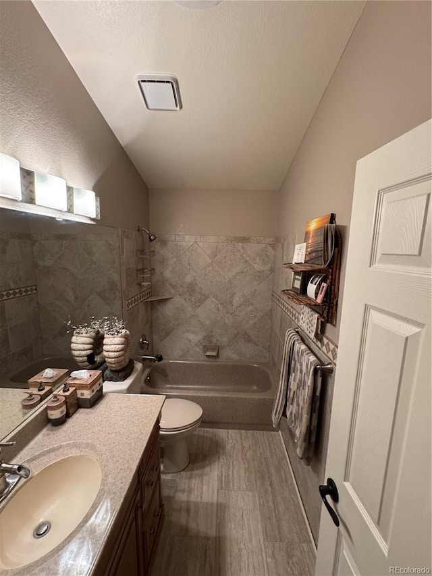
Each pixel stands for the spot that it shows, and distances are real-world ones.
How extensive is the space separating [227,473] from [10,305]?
1.93 meters

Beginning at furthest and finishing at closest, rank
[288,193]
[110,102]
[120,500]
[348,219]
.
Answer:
[288,193] > [110,102] > [348,219] > [120,500]

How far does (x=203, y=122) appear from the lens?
1.78 m

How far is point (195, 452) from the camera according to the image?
84.0 inches

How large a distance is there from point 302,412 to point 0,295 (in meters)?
1.62

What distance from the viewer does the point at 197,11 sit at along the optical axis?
42.8 inches

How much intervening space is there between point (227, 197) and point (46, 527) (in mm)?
2839

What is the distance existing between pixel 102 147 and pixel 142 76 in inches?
23.1

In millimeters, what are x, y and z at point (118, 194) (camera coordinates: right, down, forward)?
(-827, -790, 2068)

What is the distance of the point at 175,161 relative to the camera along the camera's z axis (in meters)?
2.31

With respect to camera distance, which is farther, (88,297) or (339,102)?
(88,297)

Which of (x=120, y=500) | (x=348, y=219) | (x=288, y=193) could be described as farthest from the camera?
(x=288, y=193)

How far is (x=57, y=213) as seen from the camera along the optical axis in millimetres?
1314

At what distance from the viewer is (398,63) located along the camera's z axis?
0.81m

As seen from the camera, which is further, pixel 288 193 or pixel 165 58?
pixel 288 193

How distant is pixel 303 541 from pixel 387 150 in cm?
209

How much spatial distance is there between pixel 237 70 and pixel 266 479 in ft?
9.08

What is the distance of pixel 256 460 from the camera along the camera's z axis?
2.06 m

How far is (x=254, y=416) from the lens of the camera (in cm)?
236

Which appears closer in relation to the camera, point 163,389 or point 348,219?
point 348,219

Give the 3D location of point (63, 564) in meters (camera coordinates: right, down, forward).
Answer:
(-0.42, 0.75, 0.67)

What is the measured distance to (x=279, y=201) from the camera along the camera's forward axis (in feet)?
9.04

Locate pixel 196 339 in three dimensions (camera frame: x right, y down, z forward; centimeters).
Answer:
(-24, 65, 304)
